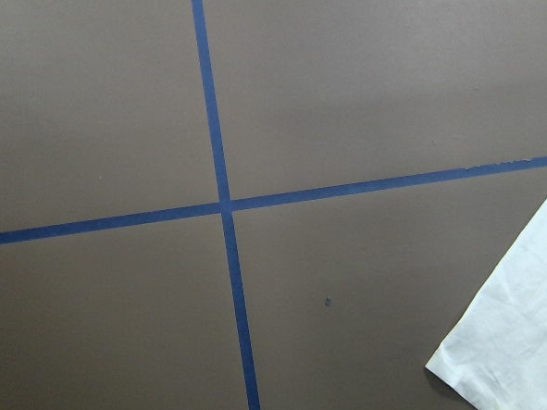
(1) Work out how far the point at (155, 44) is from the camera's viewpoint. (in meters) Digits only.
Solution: 0.395
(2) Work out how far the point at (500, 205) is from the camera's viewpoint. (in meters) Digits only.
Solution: 0.421
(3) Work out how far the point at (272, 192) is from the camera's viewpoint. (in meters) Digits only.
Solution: 0.397
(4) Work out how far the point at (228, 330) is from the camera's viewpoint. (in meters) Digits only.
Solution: 0.382
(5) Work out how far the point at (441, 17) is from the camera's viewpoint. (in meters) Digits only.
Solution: 0.430
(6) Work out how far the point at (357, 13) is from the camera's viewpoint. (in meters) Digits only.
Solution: 0.420
